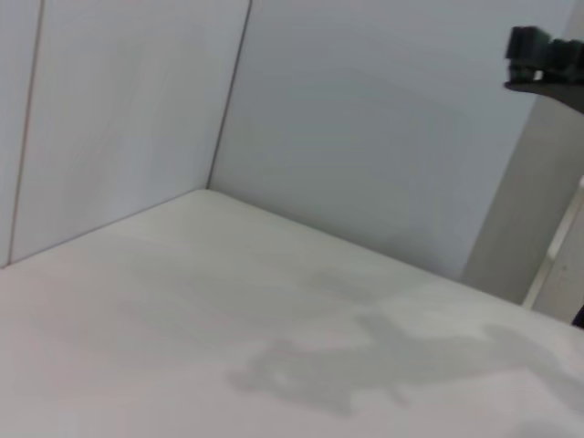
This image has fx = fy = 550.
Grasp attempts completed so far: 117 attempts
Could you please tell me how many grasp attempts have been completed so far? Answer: So far, 117 grasp attempts have been completed.
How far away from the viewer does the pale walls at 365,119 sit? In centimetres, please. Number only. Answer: 74.0
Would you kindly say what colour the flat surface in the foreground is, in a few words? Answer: White or off-white
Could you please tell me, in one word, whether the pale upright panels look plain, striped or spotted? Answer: Plain
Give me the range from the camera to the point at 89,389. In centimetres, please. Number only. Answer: 35.9
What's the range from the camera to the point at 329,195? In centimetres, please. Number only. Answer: 78.6
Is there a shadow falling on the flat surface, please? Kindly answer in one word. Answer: Yes
